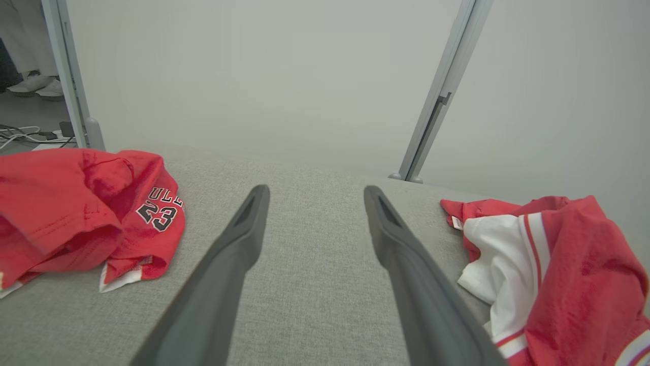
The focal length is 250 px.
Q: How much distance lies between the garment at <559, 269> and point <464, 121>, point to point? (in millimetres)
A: 586 mm
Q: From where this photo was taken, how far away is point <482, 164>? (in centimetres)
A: 75 cm
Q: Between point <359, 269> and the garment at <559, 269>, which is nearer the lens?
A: the garment at <559, 269>
